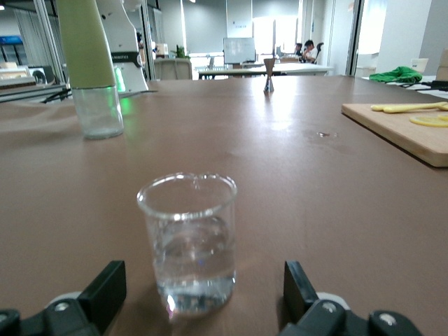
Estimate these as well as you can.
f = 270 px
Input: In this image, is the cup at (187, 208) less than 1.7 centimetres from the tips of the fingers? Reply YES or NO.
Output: NO
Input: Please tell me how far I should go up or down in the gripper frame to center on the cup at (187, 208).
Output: up 3.6 centimetres
